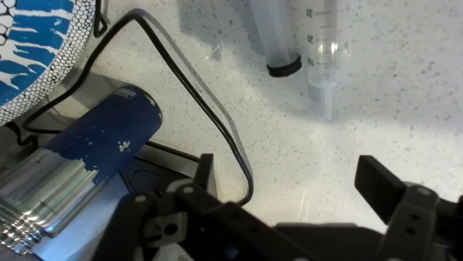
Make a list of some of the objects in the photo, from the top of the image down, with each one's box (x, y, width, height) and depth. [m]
1. blue patterned bowl: [0, 0, 95, 126]; 0.284 m
2. clear plastic syringe: [307, 0, 33, 120]; 0.212 m
3. black cable: [93, 0, 15, 38]; 0.265 m
4. blue metal bottle: [0, 86, 162, 168]; 0.243 m
5. black electronic device: [119, 148, 97, 48]; 0.393 m

